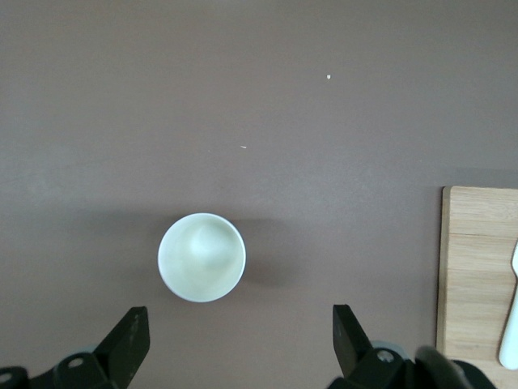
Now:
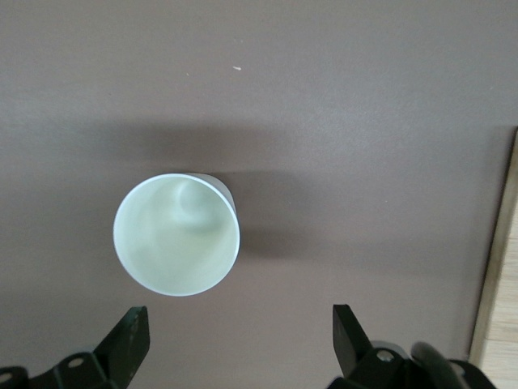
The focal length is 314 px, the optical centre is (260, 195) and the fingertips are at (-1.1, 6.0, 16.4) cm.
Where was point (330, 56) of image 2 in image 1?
[308, 139]
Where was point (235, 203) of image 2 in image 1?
[243, 238]
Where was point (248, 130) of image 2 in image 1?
[251, 190]
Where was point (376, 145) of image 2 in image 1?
[344, 200]
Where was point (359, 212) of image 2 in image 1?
[335, 250]
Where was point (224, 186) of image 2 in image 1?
[235, 226]
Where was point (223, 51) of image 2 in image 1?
[234, 135]
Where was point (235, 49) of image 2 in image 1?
[242, 134]
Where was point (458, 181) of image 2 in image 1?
[406, 227]
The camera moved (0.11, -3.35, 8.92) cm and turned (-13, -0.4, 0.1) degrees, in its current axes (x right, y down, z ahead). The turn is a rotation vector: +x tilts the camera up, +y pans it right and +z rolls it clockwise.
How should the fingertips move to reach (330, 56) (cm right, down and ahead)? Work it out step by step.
Match in image 1: (308, 139)
Lens distortion: small, but the parallax is too slight for a reliable depth
Depth by eye ≈ 24.3 cm
Right of the camera = (x − centre x) × depth ÷ focal length = (330 − 260) × 24.3 ÷ 314 = 5.4 cm
Down from the camera = (y − centre y) × depth ÷ focal length = (56 − 195) × 24.3 ÷ 314 = -10.8 cm
From the fingertips = (right, down, depth) − fingertips = (5.4, -10.8, 24.3) − (-1.1, 6.0, 16.4) = (6.5, -16.8, 7.9) cm
Is that point where the fingertips would close? no
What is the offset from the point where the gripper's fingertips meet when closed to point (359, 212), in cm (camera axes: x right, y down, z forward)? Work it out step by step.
Match in image 1: (335, 250)
Lens distortion: small
Corrected for the turn = (335, 250) rotated by (13, 0.4, -0.1) degrees = (336, 178)
Parallax in y = 178 − 212 = -34 px
Pixels from centre = 178 − 195 = -17 px
Depth = (focal length × move down − pixels from centre × move ahead) ÷ parallax = (314 × (-3.35) − (-17) × 8.92) ÷ (-34) = (-1051.9 − (-151.64)) ÷ (-34) = -900.26 ÷ (-34) = 26.5 cm
Right of the camera = (x − centre x) × depth ÷ focal length = (359 − 260) × 26.5 ÷ 314 = 8.4 cm
Down from the camera = (y − centre y) × depth ÷ focal length = (212 − 195) × 26.5 ÷ 314 = 1.4 cm
From the fingertips = (right, down, depth) − fingertips = (8.4, 1.4, 26.5) − (-1.1, 6.0, 16.4) = (9.5, -4.6, 10.1) cm
Is that point where the fingertips would close? no
